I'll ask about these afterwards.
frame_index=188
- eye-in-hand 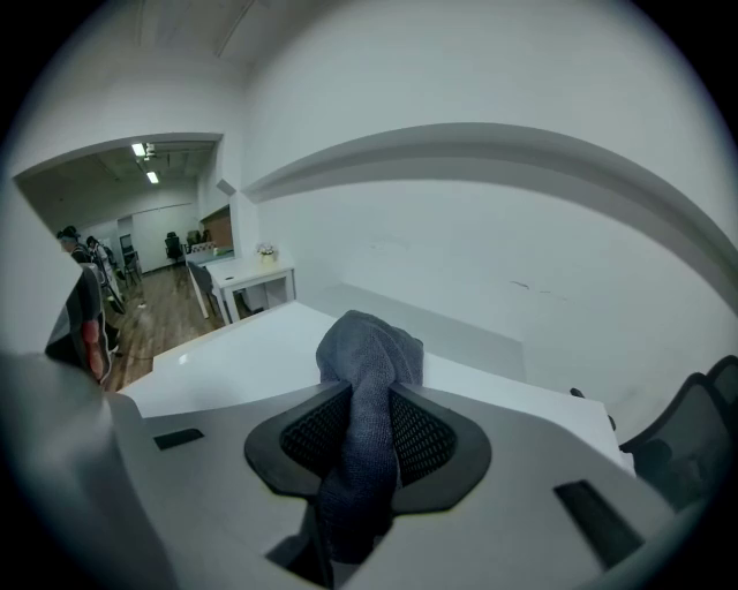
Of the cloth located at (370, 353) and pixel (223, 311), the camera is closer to the cloth located at (370, 353).
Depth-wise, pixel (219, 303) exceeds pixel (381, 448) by 56.6 inches.
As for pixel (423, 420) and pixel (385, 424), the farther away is pixel (385, 424).
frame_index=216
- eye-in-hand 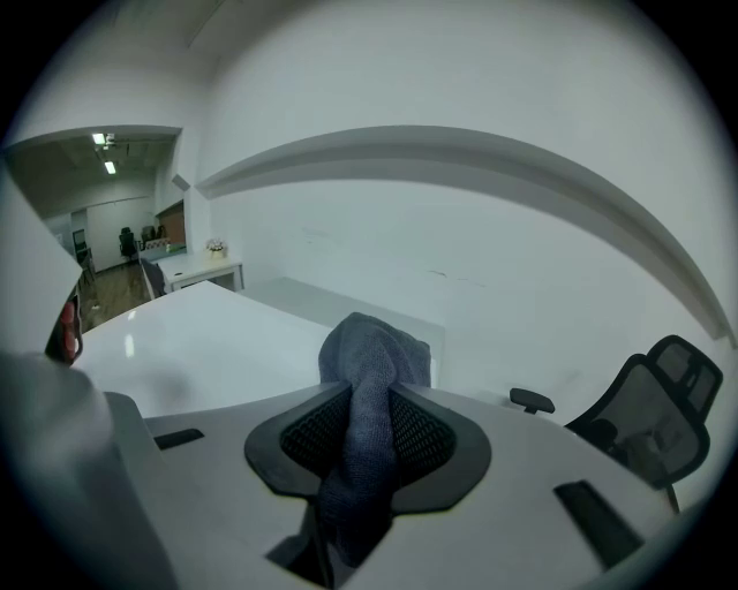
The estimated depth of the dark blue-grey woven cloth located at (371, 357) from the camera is 4.5 inches.
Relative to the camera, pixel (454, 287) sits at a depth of 26.2 inches.
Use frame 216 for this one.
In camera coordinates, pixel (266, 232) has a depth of 40.5 inches.
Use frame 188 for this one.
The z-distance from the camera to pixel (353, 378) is 4.2 inches.
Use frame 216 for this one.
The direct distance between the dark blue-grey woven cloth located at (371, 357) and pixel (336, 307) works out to 28.2 inches.
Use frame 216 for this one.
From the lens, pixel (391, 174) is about 24.6 inches away.
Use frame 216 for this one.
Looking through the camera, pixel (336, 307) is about 32.0 inches away.
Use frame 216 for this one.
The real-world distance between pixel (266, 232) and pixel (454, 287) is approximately 45.7 inches.
